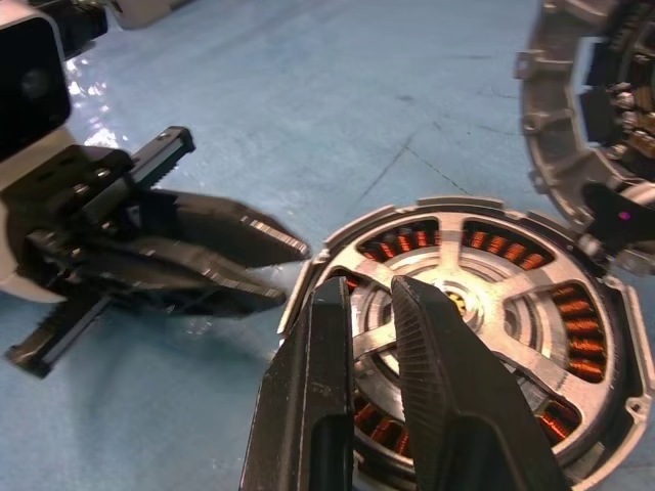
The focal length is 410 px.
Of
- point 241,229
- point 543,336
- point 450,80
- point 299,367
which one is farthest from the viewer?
point 450,80

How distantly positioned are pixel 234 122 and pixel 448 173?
18.8 centimetres

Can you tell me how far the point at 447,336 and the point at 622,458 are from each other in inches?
2.21

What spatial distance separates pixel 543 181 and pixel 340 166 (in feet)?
0.44

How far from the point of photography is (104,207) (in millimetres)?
138

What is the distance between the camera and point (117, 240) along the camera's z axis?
0.464 ft

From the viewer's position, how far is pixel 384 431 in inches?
3.94

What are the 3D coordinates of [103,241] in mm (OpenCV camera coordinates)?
(-75, -2, 137)

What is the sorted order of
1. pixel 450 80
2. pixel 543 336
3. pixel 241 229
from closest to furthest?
pixel 543 336
pixel 241 229
pixel 450 80

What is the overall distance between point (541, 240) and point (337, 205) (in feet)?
0.37

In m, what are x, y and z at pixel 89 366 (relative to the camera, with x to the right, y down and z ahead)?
(-0.103, 0.052, 0.176)

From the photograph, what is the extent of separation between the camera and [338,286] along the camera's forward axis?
91 millimetres

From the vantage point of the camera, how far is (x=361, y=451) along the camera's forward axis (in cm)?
9.6

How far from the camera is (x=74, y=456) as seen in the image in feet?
0.49

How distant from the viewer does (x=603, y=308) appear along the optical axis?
0.11 metres

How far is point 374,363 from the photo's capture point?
111 mm

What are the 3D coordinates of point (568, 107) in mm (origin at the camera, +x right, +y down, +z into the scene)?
(73, -42, 119)

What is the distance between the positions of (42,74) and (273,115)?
20.7 cm

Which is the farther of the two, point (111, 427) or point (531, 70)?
point (111, 427)

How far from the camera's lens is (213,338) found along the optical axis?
0.17 m

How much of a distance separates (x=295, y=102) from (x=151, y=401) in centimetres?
24.4

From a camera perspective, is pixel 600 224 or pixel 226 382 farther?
pixel 226 382

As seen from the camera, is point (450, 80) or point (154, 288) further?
point (450, 80)
